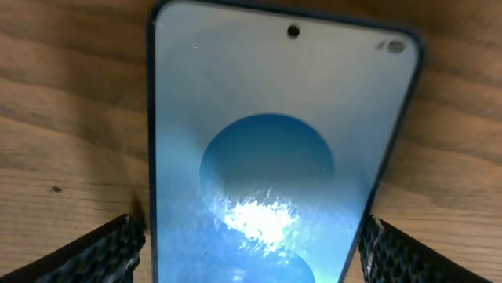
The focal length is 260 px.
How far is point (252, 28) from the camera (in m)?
0.071
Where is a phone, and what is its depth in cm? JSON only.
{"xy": [281, 86], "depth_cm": 7.6}
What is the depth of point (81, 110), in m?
0.079
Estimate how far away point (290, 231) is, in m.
0.093
